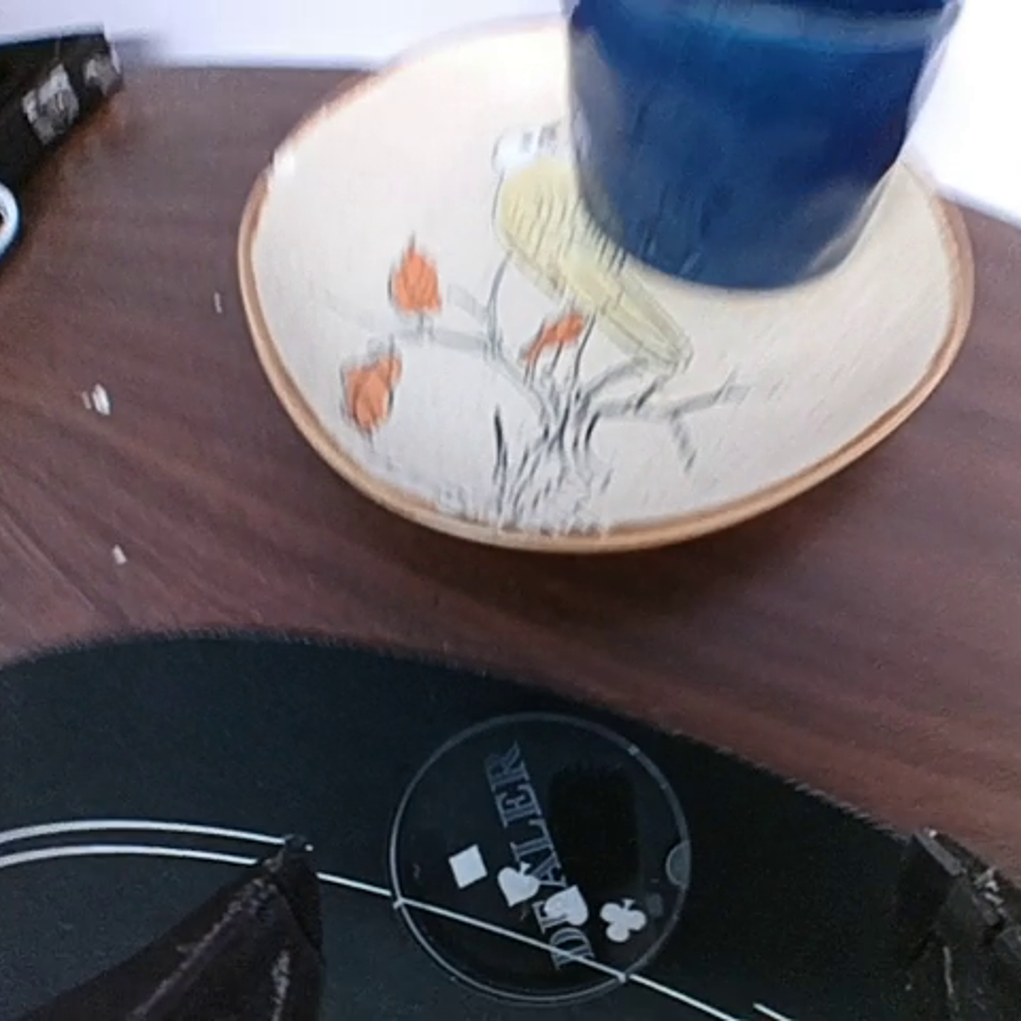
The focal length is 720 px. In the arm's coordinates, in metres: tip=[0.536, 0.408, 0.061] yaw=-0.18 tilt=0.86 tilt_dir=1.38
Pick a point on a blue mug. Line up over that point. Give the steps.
Blue mug: pixel (741, 126)
Spot straight below the gripper: (611, 873)
Error right in the image ≈ 0.028 m
Error up in the image ≈ 0.131 m
Image right, in the arm's axes = (cos(yaw), sin(yaw)) = (cos(-0.18), sin(-0.18)) = (0.984, -0.179)
Image up, in the arm's axes = (-sin(yaw), cos(yaw)) = (0.179, 0.984)
Move = error right × image right + error up × image up = 0.028 × (0.984, -0.179) + 0.131 × (0.179, 0.984) = (0.051, 0.124) m
Goal = tip + move = (0.536, 0.408) + (0.051, 0.124) = (0.587, 0.532) m
Distance to move = √(0.051² + 0.124²) = 0.134 m
Lined up already (within 0.02 m)? 0.134 ≥ 0.02, so no
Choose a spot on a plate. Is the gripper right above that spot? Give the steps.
Plate: pixel (513, 383)
Spot straight below the gripper: (611, 873)
Error right in the image ≈ -0.022 m
Error up in the image ≈ 0.111 m
Image right, in the arm's axes = (cos(yaw), sin(yaw)) = (cos(-0.18), sin(-0.18)) = (0.984, -0.179)
Image up, in the arm's axes = (-sin(yaw), cos(yaw)) = (0.179, 0.984)
Move = error right × image right + error up × image up = -0.022 × (0.984, -0.179) + 0.111 × (0.179, 0.984) = (-0.002, 0.113) m
Goal = tip + move = (0.536, 0.408) + (-0.002, 0.113) = (0.534, 0.521) m
Distance to move = √((-0.002)² + 0.113²) = 0.113 m
Lined up (within 0.02 m)? 0.113 ≥ 0.02, so no
